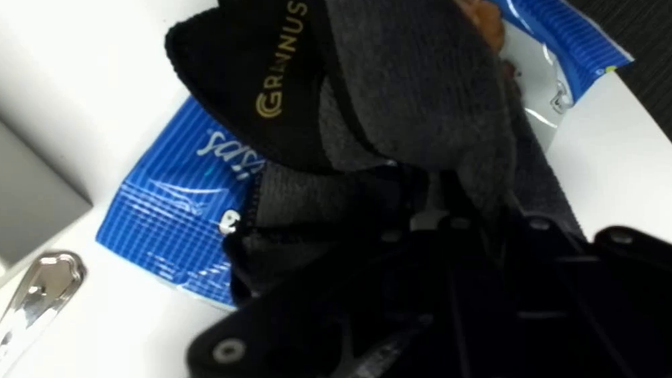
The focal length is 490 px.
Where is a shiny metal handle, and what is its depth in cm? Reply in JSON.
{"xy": [47, 279], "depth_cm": 19.8}
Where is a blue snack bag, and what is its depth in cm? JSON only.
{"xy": [194, 207], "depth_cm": 18.4}
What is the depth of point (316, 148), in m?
0.146
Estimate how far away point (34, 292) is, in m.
0.198
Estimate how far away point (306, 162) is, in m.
0.147
